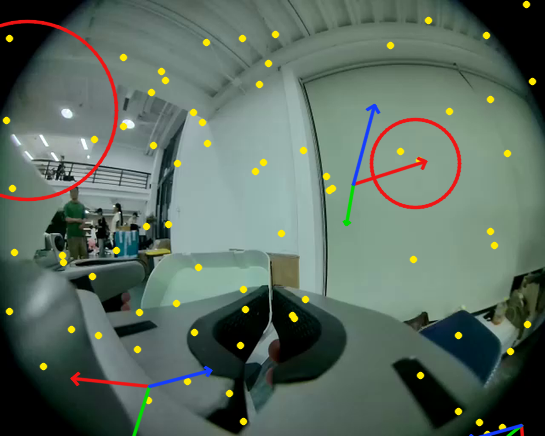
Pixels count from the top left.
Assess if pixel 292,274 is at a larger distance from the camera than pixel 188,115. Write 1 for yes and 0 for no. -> 0
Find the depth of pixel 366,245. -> I'd estimate 68.0 centimetres.
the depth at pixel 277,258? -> About 75.1 centimetres.
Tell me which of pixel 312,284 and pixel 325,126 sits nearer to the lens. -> Should be pixel 312,284.
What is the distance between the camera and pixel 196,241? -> About 139.8 centimetres.
